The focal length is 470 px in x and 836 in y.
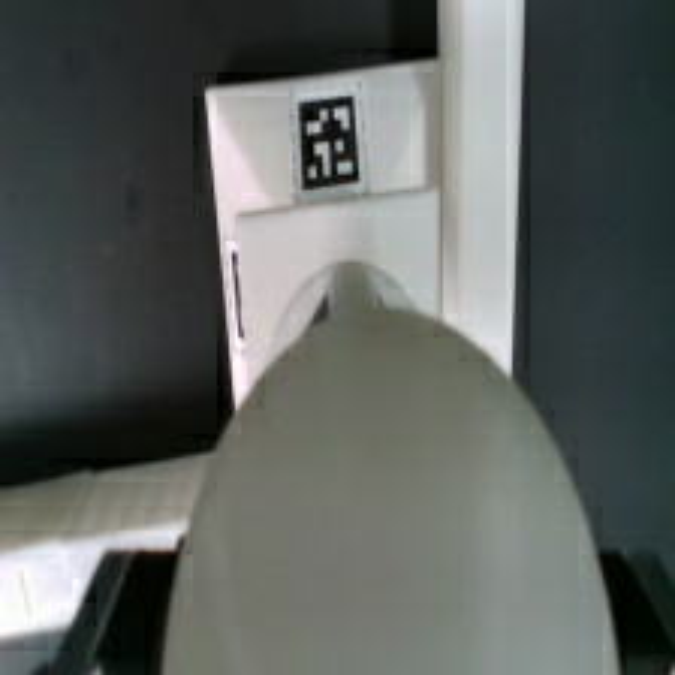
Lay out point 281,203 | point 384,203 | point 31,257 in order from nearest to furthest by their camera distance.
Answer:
point 384,203 < point 281,203 < point 31,257

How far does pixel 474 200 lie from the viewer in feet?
0.552

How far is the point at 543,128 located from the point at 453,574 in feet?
0.534

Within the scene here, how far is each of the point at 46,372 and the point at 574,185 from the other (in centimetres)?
22.5

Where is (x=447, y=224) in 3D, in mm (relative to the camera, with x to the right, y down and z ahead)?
(40, -23, 179)

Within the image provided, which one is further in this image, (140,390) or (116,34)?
(140,390)

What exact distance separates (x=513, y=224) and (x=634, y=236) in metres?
0.076

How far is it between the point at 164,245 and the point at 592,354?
0.189 meters

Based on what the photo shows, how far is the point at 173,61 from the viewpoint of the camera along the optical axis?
0.180 m

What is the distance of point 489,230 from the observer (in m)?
0.171

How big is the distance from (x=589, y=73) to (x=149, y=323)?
189 millimetres

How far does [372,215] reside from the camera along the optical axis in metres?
0.132

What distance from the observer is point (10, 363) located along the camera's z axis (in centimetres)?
19.7

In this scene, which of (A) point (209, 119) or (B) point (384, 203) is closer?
(B) point (384, 203)

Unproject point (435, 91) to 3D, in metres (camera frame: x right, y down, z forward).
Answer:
(0.035, -0.051, 0.180)

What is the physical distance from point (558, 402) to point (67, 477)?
0.220m

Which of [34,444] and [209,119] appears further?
[34,444]

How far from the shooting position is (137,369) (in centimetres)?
20.2

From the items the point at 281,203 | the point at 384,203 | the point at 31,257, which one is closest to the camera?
the point at 384,203

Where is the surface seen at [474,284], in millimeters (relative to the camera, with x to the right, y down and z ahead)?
(48, -10, 174)

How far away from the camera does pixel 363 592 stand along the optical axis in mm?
62

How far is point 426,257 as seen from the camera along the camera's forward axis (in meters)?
0.135

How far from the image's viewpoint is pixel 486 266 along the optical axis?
17.3cm
